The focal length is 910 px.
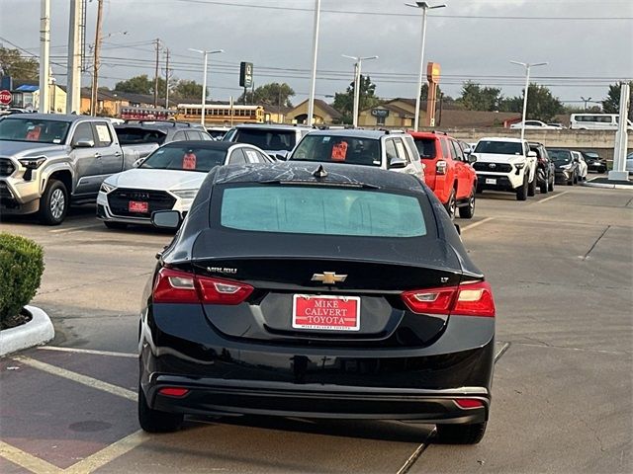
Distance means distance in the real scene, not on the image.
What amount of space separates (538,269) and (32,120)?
9241 millimetres

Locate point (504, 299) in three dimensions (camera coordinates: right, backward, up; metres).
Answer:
(2.12, -10.18, -0.71)

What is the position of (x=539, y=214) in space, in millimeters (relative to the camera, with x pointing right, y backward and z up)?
(5499, -22344, 549)

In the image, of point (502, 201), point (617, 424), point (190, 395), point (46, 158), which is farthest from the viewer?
point (502, 201)

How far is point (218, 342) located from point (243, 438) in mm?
1054

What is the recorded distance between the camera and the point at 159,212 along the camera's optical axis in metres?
6.54

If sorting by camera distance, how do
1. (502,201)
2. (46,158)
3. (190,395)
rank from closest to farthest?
(190,395) < (46,158) < (502,201)

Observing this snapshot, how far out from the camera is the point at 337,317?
4367mm

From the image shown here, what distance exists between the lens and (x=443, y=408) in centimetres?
444

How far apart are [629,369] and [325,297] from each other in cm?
378

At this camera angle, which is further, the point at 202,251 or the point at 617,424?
the point at 617,424

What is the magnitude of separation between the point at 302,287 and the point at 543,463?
5.75ft

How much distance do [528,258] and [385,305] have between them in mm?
9851

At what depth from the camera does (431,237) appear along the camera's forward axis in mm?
4906

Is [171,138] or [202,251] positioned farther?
[171,138]

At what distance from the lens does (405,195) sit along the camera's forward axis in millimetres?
5434

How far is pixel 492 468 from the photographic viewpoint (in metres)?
4.86

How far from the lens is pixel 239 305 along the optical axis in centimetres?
437

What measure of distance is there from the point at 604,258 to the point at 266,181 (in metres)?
10.2

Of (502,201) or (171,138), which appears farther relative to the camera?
(502,201)

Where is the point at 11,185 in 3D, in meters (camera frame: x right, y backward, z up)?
(-4.84, -14.39, 0.82)

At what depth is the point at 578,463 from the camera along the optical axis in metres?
4.99

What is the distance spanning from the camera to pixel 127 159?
17.6 m
